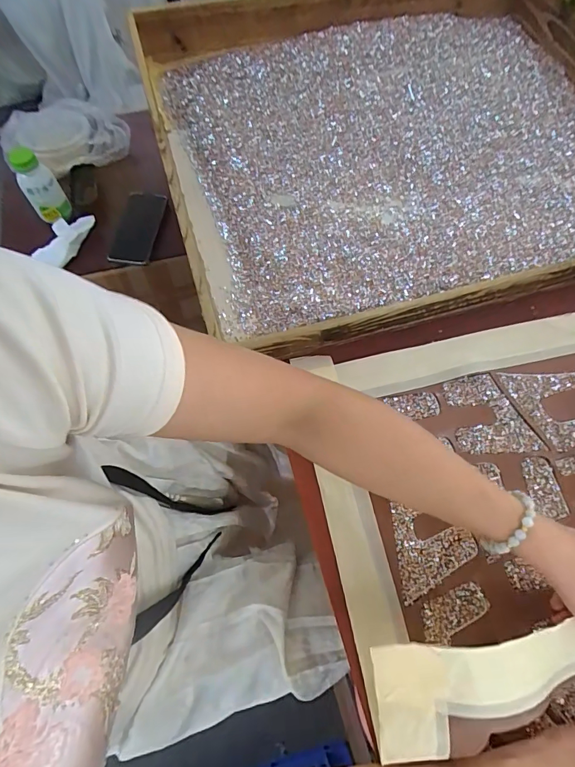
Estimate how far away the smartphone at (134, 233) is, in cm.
79.8
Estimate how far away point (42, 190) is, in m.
0.690
